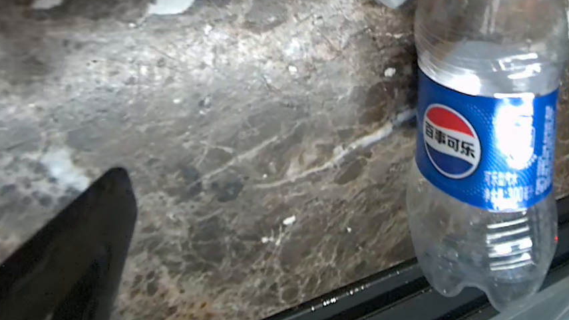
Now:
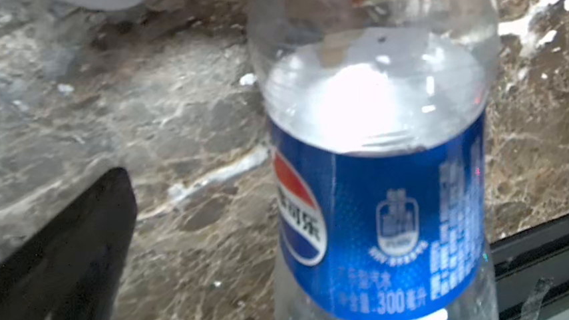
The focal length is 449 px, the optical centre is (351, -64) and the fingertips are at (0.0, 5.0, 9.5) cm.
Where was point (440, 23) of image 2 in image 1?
[533, 30]
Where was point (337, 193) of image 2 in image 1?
[490, 124]
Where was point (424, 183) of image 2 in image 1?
[535, 120]
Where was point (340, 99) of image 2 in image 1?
[485, 68]
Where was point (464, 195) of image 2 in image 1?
[549, 132]
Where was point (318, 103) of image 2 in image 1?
[472, 70]
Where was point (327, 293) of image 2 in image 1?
[476, 193]
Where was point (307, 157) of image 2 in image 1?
[470, 103]
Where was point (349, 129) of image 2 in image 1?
[492, 87]
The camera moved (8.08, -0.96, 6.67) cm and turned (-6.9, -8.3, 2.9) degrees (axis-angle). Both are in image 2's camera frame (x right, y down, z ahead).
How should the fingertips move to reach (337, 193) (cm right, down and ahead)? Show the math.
Match in image 1: (490, 124)
Lens distortion: small
Without the rotation = (490, 124) rotated by (6.9, 8.3, -2.9) degrees = (566, 63)
Disparity in x = 566 - 337 = 229 px
Pixels from centre = 566 - 351 = 215 px
Depth = (focal length * move right - pixels from centre * move ahead) / disparity = (449 * 8.08 - 215 * 6.67) / 229 = (3627.92 - 1434.05) / 229 = 2193.87 / 229 = 9.6 cm
Right of the camera ~ -0.3 cm
Down from the camera ~ 5.2 cm
From the fingertips = (right, down, depth) - fingertips = (-0.3, 5.2, 9.6) - (0.0, 5.0, 9.5) = (-0.3, 0.2, 0.1) cm
Is that point where the fingertips would close? yes
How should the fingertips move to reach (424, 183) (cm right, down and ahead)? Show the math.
Match in image 1: (535, 120)
Lens distortion: small
Without the rotation = (535, 120) rotated by (6.9, 8.3, -2.9) degrees = (615, 59)
Disparity in x = 615 - 424 = 191 px
Pixels from centre = 615 - 351 = 264 px
Depth = (focal length * move right - pixels from centre * move ahead) / disparity = (449 * 8.08 - 264 * 6.67) / 191 = (3627.92 - 1760.88) / 191 = 1867.04 / 191 = 9.8 cm
Right of the camera ~ 1.6 cm
Down from the camera ~ 5.1 cm
From the fingertips = (right, down, depth) - fingertips = (1.6, 5.1, 9.8) - (0.0, 5.0, 9.5) = (1.6, 0.1, 0.3) cm
Is that point where the fingertips would close? yes
